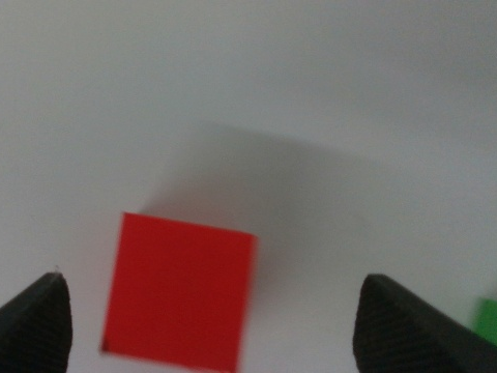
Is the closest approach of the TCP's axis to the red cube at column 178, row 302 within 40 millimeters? yes
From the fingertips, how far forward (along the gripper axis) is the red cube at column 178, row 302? ~3.6 centimeters
